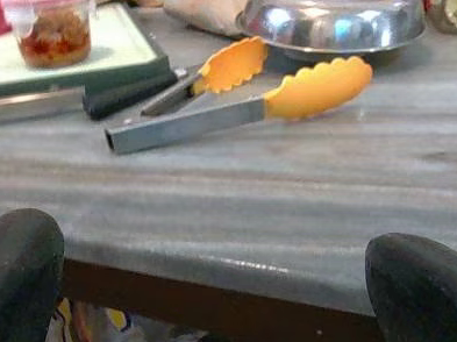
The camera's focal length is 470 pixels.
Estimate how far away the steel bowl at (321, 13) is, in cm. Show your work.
Physical size ≈ 16.2 cm
Edges: (238, 17), (422, 10)
Size in pixels = √((422 - 238)² + (17 - 10)²) = 184 px
Depth = focal length · physical size / size in pixels = 470 · 16.2 / 184 = 41.4 cm
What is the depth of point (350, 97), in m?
0.327
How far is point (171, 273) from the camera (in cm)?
22.4
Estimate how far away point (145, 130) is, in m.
0.299
